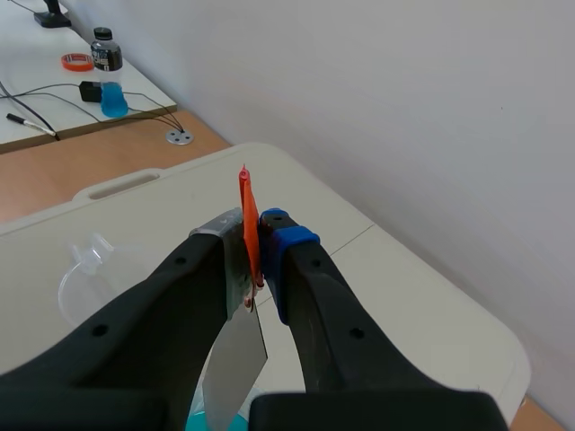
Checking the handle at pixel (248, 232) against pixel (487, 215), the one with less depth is the handle at pixel (248, 232).
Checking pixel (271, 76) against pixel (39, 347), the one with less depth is pixel (39, 347).
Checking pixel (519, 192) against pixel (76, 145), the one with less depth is pixel (519, 192).
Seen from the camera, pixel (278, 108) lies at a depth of 81.1 cm.
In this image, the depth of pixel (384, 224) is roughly 72.9 cm.
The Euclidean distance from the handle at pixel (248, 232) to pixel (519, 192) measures 54.8 cm.
